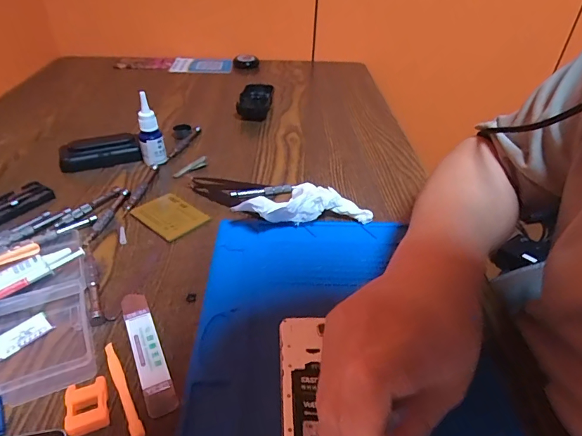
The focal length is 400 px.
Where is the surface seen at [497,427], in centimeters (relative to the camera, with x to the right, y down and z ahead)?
(14.1, 14.3, 27.1)

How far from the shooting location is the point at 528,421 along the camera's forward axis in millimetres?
273

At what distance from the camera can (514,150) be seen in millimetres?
351

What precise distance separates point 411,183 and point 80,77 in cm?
63.7

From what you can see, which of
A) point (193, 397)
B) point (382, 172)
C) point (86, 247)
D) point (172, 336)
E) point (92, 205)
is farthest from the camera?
point (382, 172)

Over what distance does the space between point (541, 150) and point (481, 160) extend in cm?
5.0

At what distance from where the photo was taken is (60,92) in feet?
2.246

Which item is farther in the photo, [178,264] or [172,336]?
[178,264]

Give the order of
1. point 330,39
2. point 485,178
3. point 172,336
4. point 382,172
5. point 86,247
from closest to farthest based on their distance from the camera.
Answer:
point 172,336 < point 485,178 < point 86,247 < point 382,172 < point 330,39

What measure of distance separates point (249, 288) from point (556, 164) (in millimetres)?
278

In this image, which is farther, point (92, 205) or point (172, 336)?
point (92, 205)

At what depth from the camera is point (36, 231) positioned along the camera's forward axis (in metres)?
0.416

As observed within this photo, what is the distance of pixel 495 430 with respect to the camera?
0.886 feet

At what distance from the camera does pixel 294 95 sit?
2.479 ft

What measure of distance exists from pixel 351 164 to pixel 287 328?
30.3 cm

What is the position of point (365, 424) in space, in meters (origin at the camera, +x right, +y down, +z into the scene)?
(0.030, 0.082, 0.158)

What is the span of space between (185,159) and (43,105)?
29.5 centimetres

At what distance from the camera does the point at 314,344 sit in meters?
0.308

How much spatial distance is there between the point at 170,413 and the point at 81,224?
0.244 m

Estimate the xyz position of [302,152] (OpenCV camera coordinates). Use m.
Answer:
(0.017, -0.094, 0.578)

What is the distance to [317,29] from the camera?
0.872m

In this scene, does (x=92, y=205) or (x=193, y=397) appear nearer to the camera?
(x=193, y=397)

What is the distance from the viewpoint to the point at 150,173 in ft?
1.688
